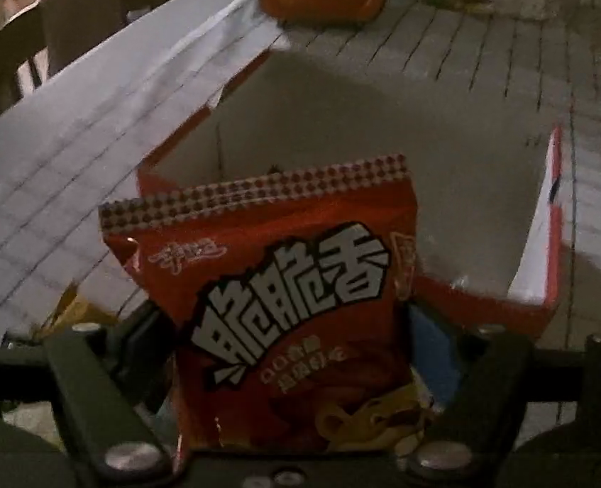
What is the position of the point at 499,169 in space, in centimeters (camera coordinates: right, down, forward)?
(18.2, -6.5, 45.7)

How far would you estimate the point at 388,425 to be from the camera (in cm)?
12.8

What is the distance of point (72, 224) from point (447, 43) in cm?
58.8

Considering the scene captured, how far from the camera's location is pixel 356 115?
482mm

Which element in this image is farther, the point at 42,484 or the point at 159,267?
the point at 159,267

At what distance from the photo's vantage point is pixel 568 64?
0.696 m

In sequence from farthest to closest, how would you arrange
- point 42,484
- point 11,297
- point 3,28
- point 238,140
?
point 3,28, point 238,140, point 11,297, point 42,484

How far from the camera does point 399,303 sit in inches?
5.09

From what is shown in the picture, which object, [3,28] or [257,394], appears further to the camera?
[3,28]

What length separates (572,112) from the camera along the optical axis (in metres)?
0.613

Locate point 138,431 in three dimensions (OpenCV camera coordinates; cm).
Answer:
(-2.1, 2.5, 6.4)

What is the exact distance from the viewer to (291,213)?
12.7 centimetres

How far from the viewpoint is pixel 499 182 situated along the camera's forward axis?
1.518ft

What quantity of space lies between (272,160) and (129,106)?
20.0 centimetres

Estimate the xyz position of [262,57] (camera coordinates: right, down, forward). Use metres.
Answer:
(-0.036, -0.171, 0.467)

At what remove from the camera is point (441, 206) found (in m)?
0.478

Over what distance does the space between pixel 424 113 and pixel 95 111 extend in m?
0.376

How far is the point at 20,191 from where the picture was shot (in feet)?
1.557

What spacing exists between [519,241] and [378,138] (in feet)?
0.534

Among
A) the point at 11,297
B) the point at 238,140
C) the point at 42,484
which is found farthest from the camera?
the point at 238,140

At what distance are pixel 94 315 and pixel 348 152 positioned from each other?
285 millimetres

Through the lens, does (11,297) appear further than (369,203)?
Yes

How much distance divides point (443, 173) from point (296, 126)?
0.151m
